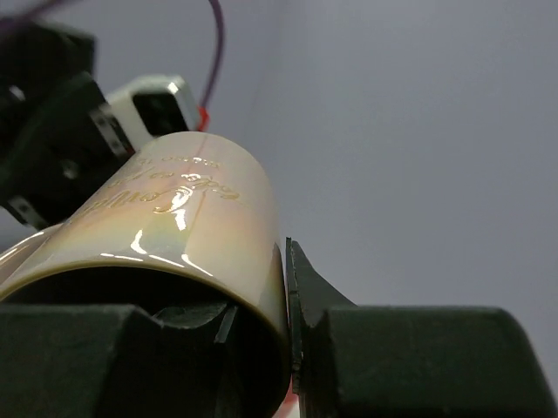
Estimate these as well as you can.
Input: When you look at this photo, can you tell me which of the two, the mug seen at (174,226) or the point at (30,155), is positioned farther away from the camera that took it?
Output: The point at (30,155).
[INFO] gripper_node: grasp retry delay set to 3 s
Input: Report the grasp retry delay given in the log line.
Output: 3 s
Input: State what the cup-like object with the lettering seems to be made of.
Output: It seems to be made of glazed ceramic.
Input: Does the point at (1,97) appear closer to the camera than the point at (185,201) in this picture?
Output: No.
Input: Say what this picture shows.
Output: A shiny cream mug with gold script lettering is seen close up at the dark gripper fingers, with black equipment and a plain grey surface behind it.
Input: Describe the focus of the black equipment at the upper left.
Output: Blurry and out of focus
